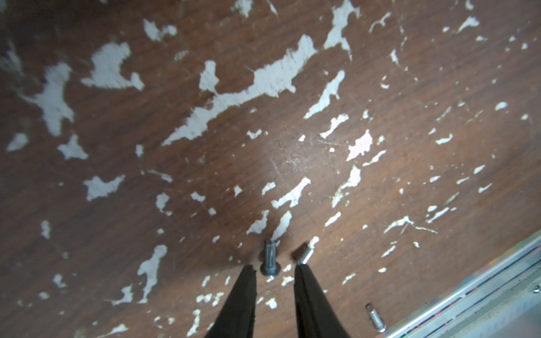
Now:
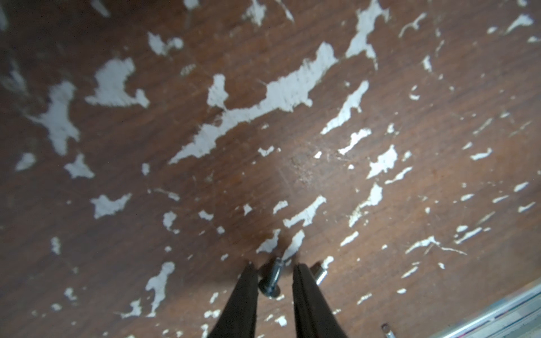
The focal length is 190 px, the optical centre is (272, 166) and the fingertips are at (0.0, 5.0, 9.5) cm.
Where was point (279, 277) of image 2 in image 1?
[271, 258]
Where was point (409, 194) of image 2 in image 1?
[384, 176]
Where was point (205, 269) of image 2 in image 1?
[197, 252]
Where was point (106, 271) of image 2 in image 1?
[97, 255]
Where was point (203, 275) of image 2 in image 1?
[195, 258]
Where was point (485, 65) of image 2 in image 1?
[442, 60]
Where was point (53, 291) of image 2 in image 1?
[41, 278]
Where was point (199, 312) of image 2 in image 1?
[191, 296]
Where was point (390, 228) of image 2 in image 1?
[369, 208]
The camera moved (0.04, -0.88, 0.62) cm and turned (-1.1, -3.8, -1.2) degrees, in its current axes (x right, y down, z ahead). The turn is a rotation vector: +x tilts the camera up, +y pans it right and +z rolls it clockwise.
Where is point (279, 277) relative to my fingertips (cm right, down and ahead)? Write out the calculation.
Match in image 1: (271, 258)
Lens distortion: small
Without the rotation = (271, 258) rotated by (1.1, 3.8, 1.2) degrees = (282, 254)
Parallax in y = 254 - 277 = -23 px
Pixels from centre = 254 - 166 = 88 px
Depth = (focal length * move down - pixels from centre * move ahead) / parallax = (190 * (-0.88) - 88 * 0.62) / (-23) = (-167.2 - 54.56) / (-23) = -221.76 / (-23) = 9.6 cm
Right of the camera: about 0.3 cm
Down from the camera: about 5.3 cm
Offset = (right, down, depth) - fingertips = (0.3, 5.3, 9.6) - (0.0, 5.0, 9.5) = (0.3, 0.3, 0.1) cm
Would closing now pinch that exact spot? yes
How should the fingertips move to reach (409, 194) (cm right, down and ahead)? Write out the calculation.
Match in image 1: (384, 176)
Lens distortion: small
Without the rotation = (384, 176) rotated by (1.1, 3.8, 1.2) degrees = (401, 175)
Parallax in y = 175 - 194 = -19 px
Pixels from centre = 175 - 166 = 9 px
Depth = (focal length * move down - pixels from centre * move ahead) / parallax = (190 * (-0.88) - 9 * 0.62) / (-19) = (-167.2 - 5.58) / (-19) = -172.78 / (-19) = 9.1 cm
Right of the camera = (x - centre x) * depth / focal length = (409 - 272) * 9.1 / 190 = 6.6 cm
Down from the camera = (y - centre y) * depth / focal length = (194 - 166) * 9.1 / 190 = 1.3 cm
Offset = (right, down, depth) - fingertips = (6.6, 1.3, 9.1) - (0.0, 5.0, 9.5) = (6.6, -3.7, -0.4) cm
Would closing now pinch that exact spot? no
